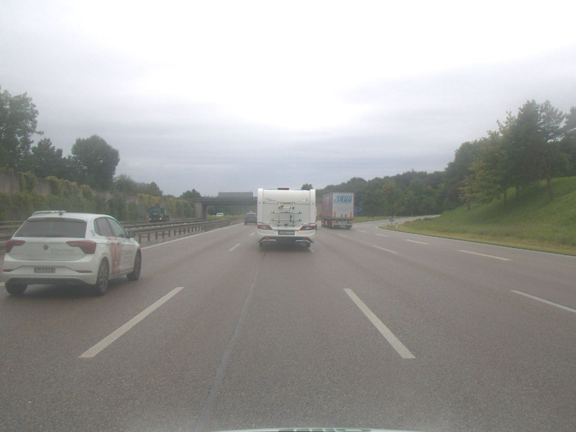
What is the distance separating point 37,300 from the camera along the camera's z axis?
10.0m

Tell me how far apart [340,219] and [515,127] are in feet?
67.6

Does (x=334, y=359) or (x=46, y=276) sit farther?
(x=46, y=276)

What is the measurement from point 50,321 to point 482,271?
11991mm

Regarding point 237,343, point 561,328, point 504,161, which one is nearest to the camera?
point 237,343

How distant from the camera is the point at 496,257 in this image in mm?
22297

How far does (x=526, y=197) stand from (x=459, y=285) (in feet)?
197

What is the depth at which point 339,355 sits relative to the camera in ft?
20.8

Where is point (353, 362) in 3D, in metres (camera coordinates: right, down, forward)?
(0.68, 1.46, 6.06)

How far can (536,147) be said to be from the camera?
197ft

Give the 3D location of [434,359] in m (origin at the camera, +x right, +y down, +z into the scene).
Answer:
(1.54, 1.44, 6.11)

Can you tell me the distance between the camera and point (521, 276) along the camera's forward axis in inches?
588

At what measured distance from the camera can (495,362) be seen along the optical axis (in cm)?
612

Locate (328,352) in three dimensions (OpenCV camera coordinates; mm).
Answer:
(447, 1442, 6450)

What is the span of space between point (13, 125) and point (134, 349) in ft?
217

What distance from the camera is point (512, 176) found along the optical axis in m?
62.8

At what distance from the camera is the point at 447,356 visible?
635cm

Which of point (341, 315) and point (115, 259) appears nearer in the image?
point (341, 315)

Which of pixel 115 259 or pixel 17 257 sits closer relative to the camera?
pixel 17 257

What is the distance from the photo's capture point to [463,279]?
14.2 meters

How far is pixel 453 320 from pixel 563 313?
6.51 feet

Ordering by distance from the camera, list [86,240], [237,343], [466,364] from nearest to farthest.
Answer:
[466,364]
[237,343]
[86,240]

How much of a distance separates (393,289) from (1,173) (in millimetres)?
59206
